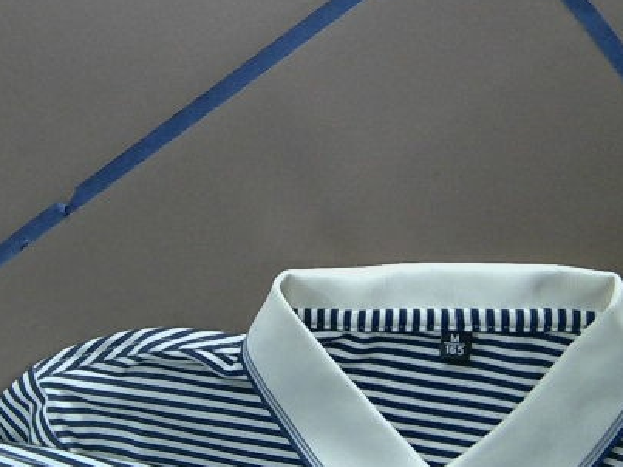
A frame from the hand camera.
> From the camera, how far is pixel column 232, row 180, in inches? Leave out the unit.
14.1
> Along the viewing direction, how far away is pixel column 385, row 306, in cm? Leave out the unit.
34.0
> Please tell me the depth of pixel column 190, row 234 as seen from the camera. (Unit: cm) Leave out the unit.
36.1
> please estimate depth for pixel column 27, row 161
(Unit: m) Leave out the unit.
0.370
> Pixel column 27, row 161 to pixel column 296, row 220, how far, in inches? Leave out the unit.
5.8
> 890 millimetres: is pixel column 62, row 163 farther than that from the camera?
No.
